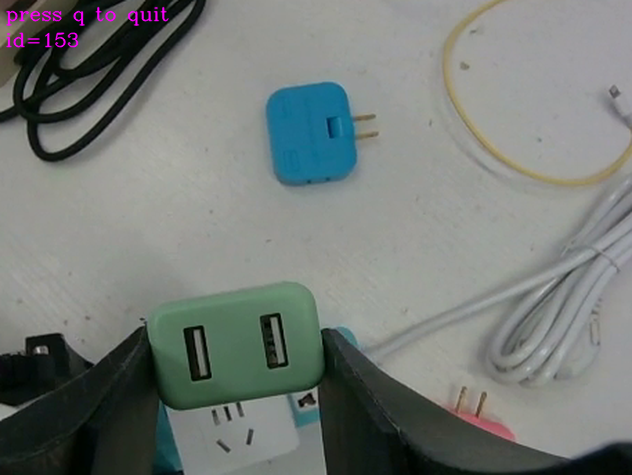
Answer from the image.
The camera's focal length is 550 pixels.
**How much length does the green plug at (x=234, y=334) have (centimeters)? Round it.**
Approx. 4 cm

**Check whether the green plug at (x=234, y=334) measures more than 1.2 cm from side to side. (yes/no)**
Yes

